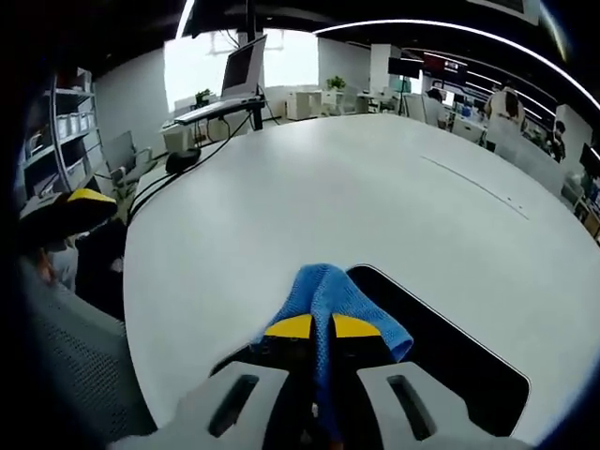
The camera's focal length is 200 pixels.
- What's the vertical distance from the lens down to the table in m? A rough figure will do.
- 0.14 meters
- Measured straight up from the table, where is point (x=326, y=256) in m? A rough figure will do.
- 0.00 meters
